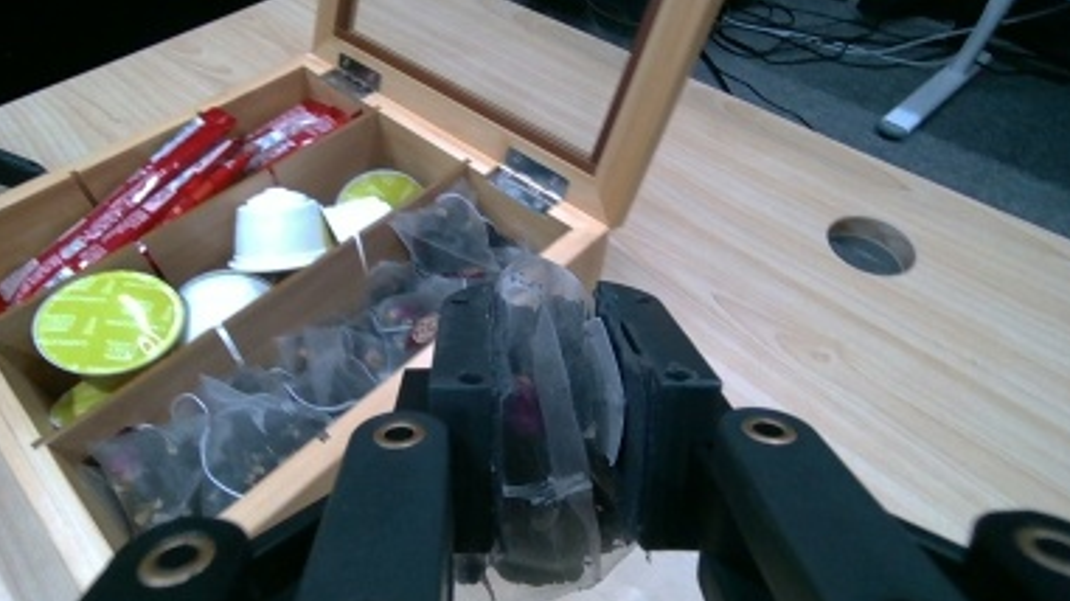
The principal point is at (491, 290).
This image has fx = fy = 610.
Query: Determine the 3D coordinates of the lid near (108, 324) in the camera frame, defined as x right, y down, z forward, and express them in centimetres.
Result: (-15.4, 1.3, 24.4)
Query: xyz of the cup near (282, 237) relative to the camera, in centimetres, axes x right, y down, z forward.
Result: (-9.6, -2.5, 28.0)
